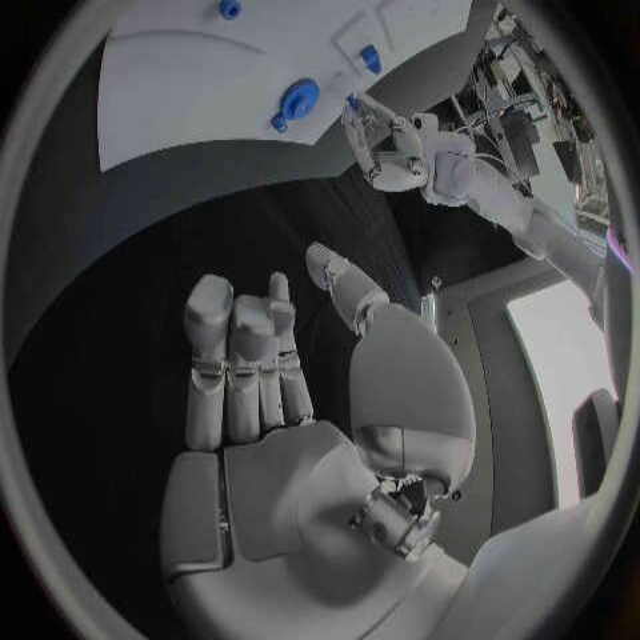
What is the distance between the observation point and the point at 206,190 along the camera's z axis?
24.6cm

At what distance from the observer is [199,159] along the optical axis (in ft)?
0.58

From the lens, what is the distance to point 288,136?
266 mm

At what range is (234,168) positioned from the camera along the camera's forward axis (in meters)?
0.25

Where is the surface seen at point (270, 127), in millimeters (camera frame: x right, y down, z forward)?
(-70, -240, 213)

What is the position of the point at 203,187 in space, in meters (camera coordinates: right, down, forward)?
(-0.187, -0.177, 0.235)

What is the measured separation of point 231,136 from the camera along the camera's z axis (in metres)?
0.18

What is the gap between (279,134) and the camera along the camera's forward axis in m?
0.24

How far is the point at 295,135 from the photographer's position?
27.3 cm

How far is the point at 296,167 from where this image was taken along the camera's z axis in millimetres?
416

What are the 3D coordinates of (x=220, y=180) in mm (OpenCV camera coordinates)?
(-167, -198, 256)

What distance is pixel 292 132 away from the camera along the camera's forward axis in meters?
0.26
